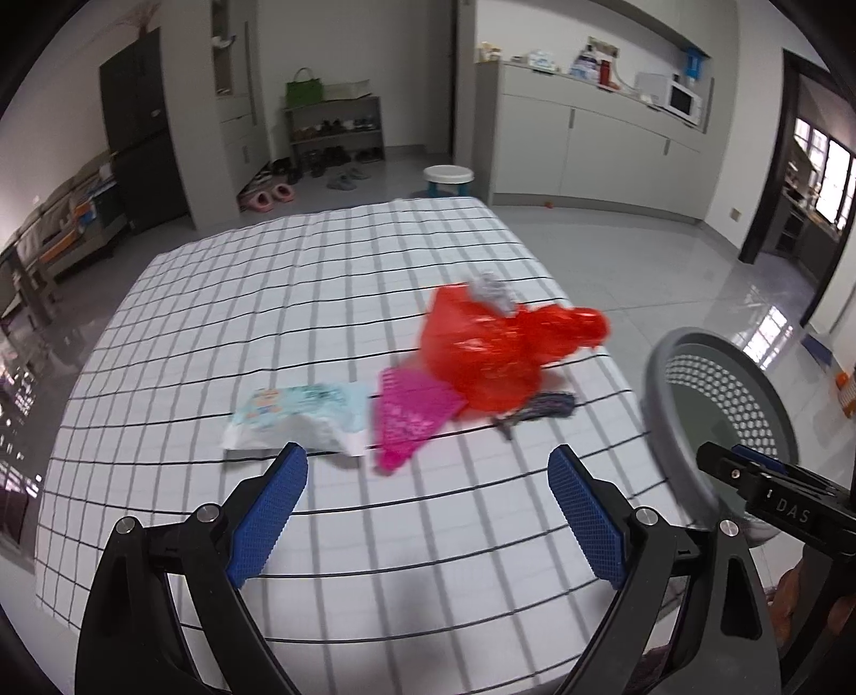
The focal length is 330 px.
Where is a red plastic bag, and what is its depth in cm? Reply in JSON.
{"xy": [491, 358], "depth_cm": 22.2}
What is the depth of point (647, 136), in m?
1.336
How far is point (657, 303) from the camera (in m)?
1.113
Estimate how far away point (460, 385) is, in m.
0.230
